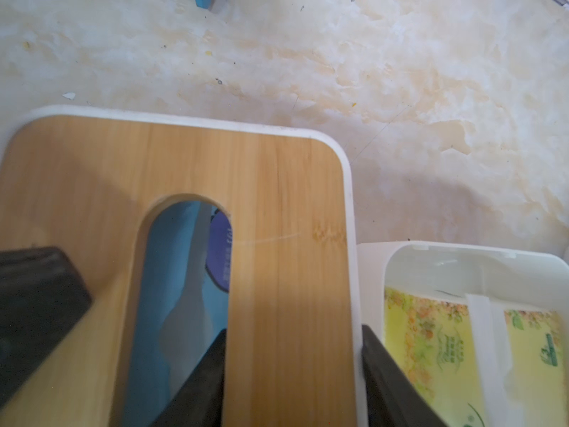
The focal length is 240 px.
In gripper coordinates, the vertical delta from the gripper's pointing axis to the wooden slotted lid located at column 281, row 206 is 4.9 cm up.
Compared with the jaws, the yellow tissue paper pack located at column 436, row 343 is off to the right.
Measured from the camera, the yellow tissue paper pack located at column 436, row 343 is 12.9 cm away.
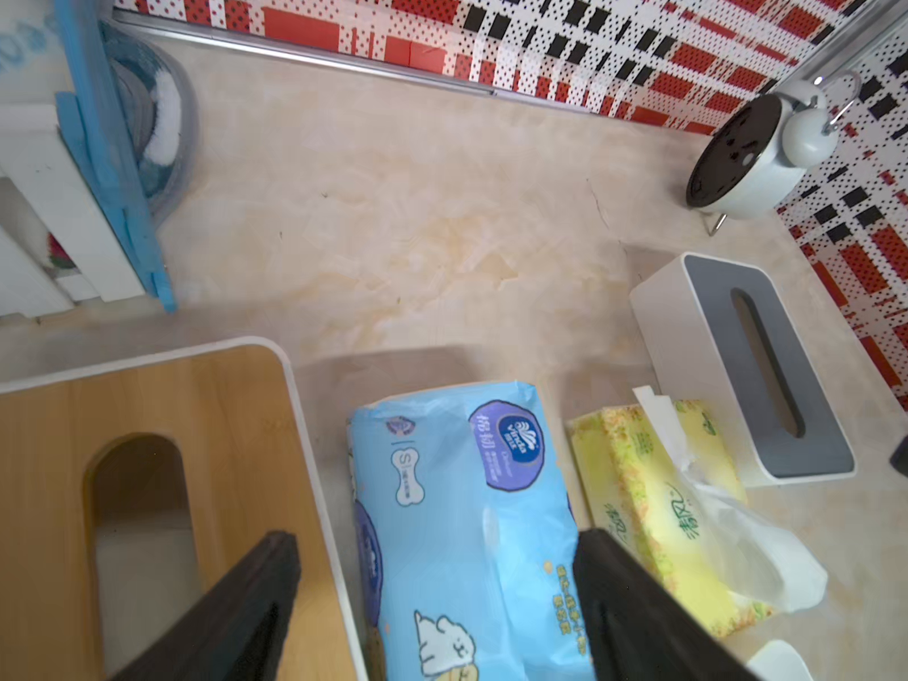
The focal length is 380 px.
Compared with the jaws, the wood-lid box located at column 1, row 471 is off to the left.
Measured from the camera, the grey-lid box located at column 755, row 354 is 31.2 cm away.
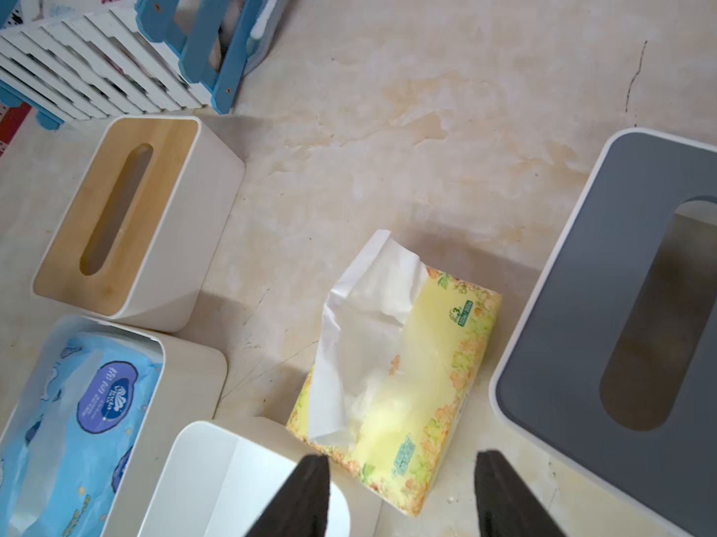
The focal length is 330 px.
Compared with the jaws, the grey-topped lid located at column 586, row 256 is off to the right.
Measured from the camera, the yellow tissue paper pack located at column 397, row 368 is 18.9 cm away.
